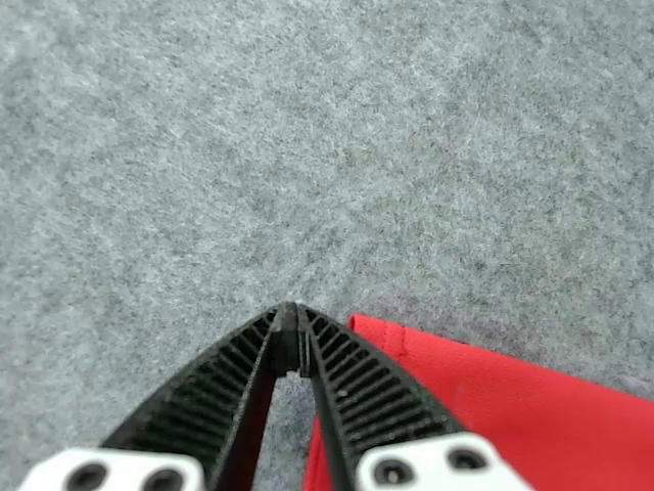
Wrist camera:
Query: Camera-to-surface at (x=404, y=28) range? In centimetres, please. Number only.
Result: 19.9
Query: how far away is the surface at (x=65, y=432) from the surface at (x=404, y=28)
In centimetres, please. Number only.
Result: 19.8
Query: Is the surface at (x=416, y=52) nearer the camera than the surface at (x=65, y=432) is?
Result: No
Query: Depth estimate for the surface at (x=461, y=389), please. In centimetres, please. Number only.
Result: 15.1
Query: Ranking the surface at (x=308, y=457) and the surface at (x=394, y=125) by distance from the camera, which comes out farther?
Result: surface at (x=394, y=125)
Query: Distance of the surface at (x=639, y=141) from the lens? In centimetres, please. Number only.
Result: 19.9
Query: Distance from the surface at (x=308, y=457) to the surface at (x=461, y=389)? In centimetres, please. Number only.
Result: 5.5
